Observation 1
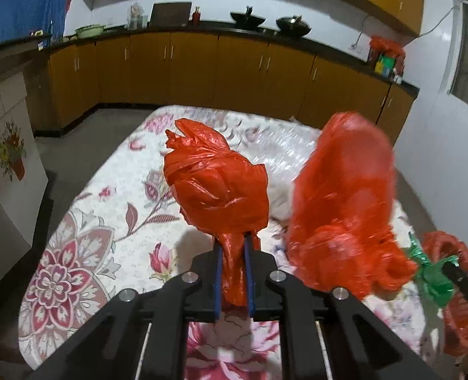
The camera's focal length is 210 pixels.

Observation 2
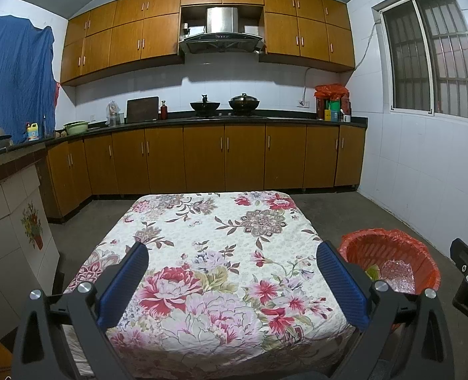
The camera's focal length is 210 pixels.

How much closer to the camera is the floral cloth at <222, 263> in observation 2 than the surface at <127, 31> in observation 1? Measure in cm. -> 73.3
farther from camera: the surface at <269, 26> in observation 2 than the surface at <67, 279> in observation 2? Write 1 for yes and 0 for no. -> 1
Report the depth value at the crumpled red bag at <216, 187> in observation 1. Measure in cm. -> 10.4
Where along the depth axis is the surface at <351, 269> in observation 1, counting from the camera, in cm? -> 13.6
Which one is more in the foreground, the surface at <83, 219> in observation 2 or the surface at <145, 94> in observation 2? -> surface at <83, 219> in observation 2
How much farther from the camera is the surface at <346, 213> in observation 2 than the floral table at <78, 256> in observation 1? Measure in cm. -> 147.0
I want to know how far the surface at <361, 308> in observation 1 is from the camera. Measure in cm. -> 5.2
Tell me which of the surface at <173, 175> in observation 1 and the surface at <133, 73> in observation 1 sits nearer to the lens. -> surface at <173, 175> in observation 1
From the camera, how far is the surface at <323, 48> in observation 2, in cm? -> 170.8
